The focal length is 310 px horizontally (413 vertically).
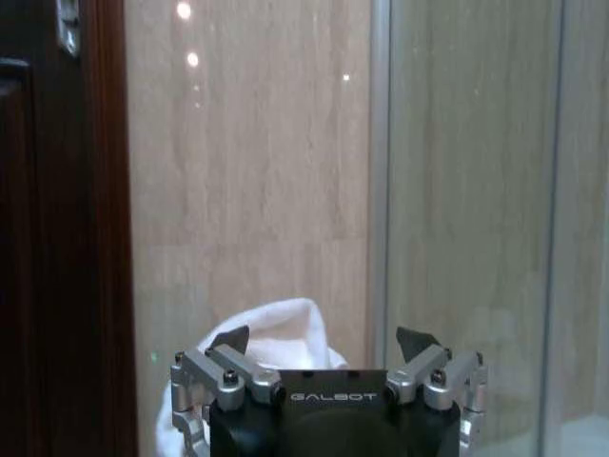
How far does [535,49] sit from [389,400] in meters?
0.42

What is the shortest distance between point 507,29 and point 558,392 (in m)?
0.35

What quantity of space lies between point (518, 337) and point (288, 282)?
424 millimetres

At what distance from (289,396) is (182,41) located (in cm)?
61.2

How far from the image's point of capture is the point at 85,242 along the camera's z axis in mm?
647

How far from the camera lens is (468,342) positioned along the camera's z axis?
485mm

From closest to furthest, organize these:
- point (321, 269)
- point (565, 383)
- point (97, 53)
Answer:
point (565, 383), point (97, 53), point (321, 269)

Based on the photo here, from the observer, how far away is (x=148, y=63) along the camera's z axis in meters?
0.58

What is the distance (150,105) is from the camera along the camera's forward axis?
0.58 m

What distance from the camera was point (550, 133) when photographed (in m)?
0.37

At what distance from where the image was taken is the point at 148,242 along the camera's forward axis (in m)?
0.59

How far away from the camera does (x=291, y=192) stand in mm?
675

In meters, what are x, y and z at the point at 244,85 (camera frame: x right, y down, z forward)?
(-0.132, -0.227, 0.633)

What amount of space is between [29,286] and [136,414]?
296mm

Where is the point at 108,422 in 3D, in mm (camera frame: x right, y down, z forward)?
(-369, 261, 565)

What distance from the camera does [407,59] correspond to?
62.3cm

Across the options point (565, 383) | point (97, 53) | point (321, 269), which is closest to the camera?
point (565, 383)

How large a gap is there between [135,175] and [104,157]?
0.05 meters

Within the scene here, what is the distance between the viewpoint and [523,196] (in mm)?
399

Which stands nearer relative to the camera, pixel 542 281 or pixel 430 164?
pixel 542 281

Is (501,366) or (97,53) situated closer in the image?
(501,366)

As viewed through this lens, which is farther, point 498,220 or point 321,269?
point 321,269

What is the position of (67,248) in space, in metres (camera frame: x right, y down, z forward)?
(-0.502, 0.023, 0.639)
